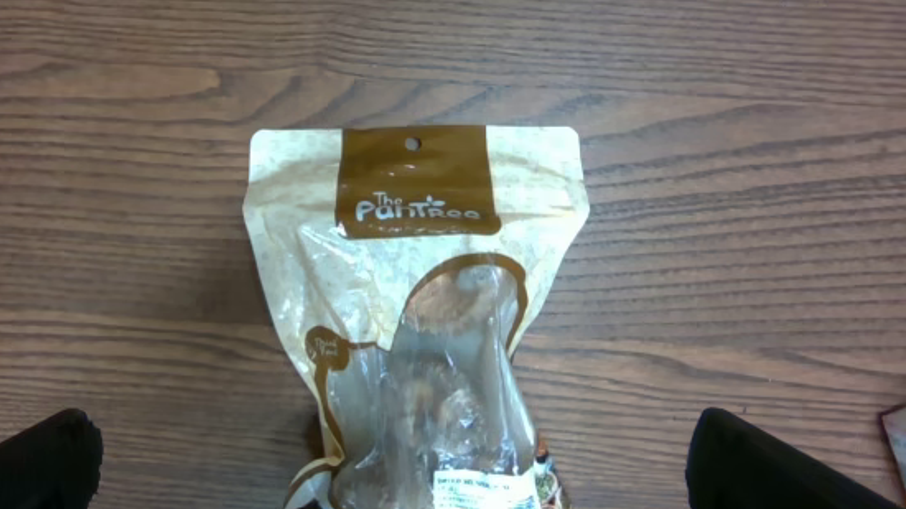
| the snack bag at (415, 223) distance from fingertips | 14.1 cm. |
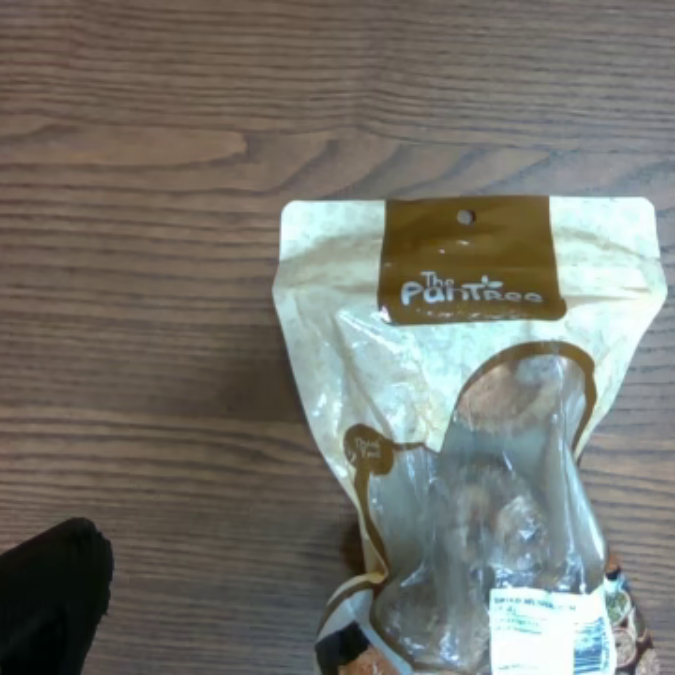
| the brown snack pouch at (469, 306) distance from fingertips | 14.0 cm. |
